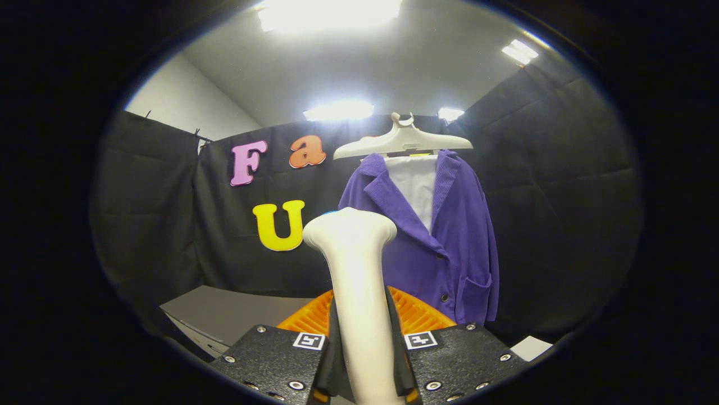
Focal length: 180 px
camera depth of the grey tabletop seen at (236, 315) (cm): 33.0
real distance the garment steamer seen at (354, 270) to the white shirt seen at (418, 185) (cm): 33.8
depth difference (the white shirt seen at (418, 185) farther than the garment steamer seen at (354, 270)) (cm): 28.9
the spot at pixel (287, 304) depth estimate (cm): 44.2
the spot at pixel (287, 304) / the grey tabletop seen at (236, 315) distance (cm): 17.1
